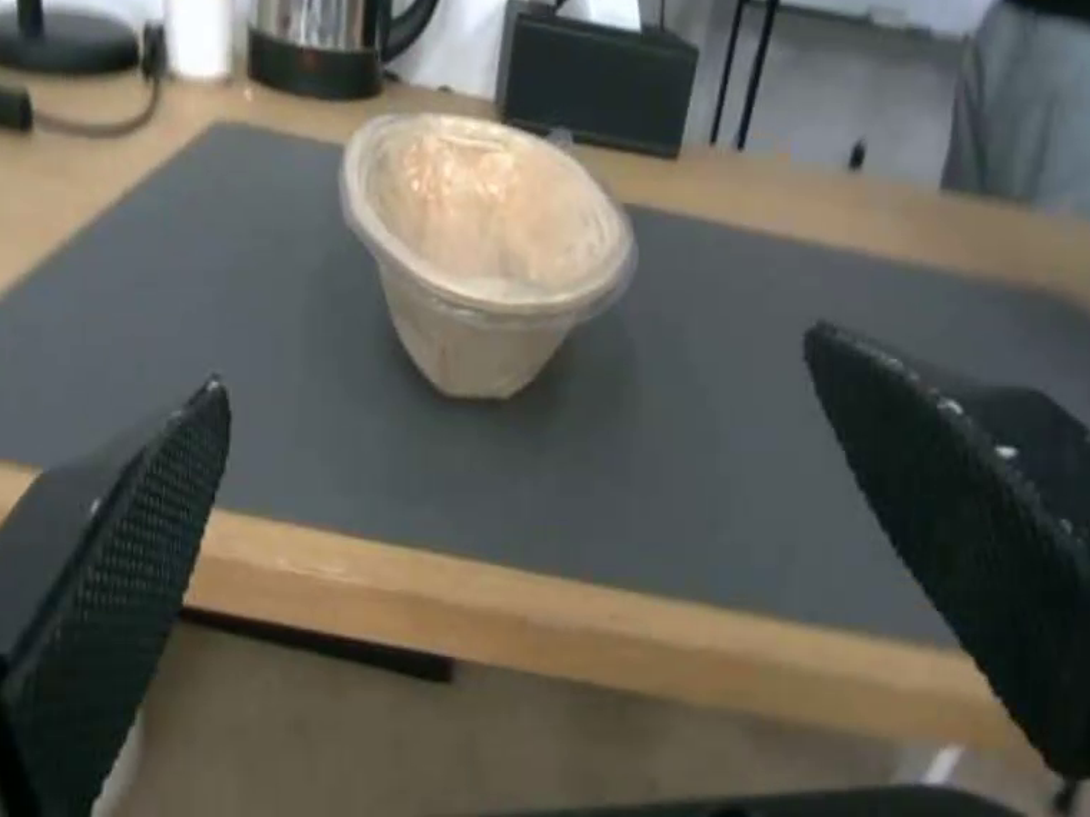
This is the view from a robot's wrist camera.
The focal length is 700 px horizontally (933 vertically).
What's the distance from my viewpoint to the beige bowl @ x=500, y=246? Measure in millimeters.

403

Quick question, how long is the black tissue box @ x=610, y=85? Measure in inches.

7.8

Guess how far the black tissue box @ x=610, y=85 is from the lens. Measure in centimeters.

71.1

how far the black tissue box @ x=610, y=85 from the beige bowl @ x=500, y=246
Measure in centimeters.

36.7

